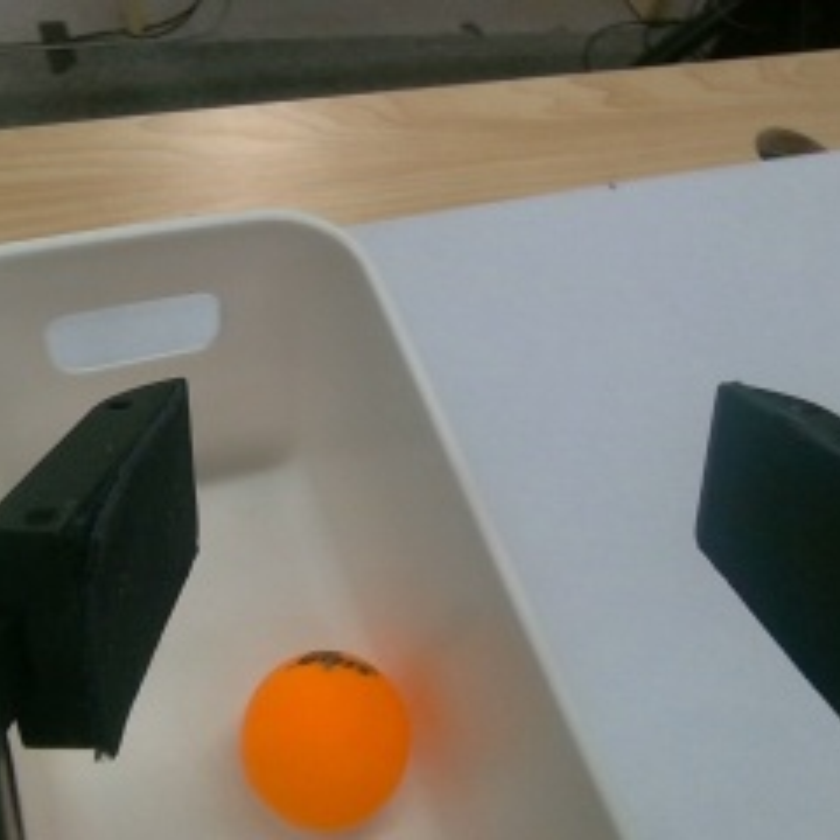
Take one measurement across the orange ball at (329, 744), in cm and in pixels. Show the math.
Physical span ≈ 4.2 cm
Edge pixels: (265, 679), (386, 801)
Apparent span = √((386 - 265)² + (801 - 679)²) = 172 px
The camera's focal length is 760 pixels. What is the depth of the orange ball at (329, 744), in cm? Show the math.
Depth = focal length · physical span / apparent span = 760 · 4.2 / 172 = 18.6 cm
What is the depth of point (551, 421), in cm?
27.9
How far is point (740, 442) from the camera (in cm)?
9.3
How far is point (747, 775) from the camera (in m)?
0.223
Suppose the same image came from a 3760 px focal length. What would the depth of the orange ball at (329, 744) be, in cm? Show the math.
Depth = focal length · physical span / apparent span = 3760 · 4.2 / 172 = 91.8 cm
